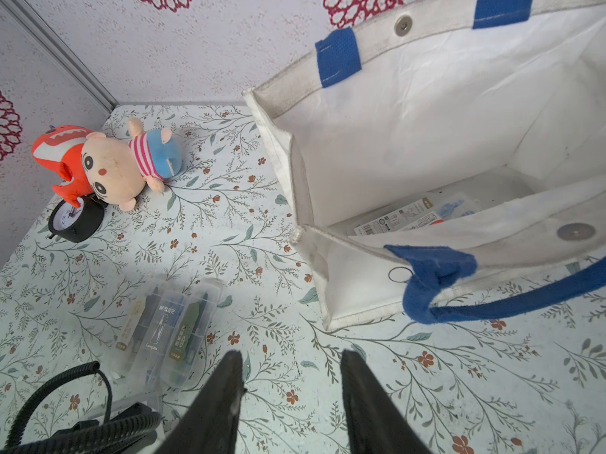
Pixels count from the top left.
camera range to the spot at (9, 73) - 52.8 cm
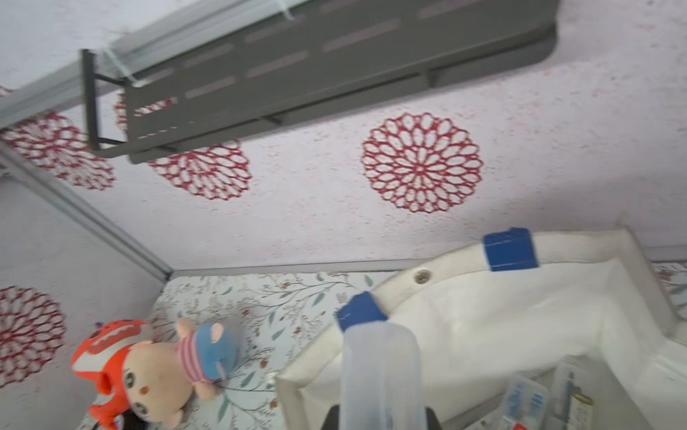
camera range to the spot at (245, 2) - 34.6 cm
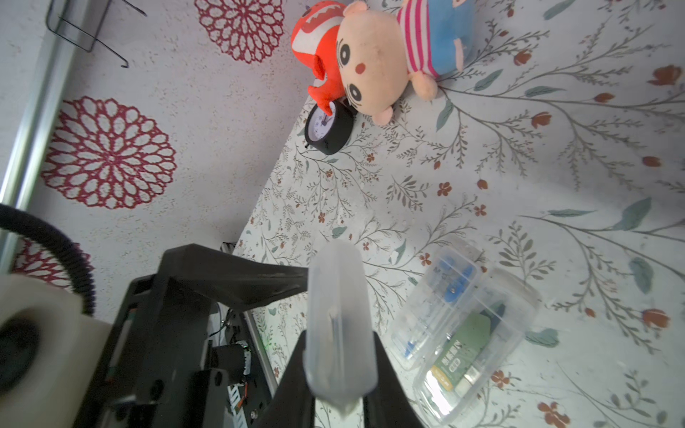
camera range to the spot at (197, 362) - 12.2 cm
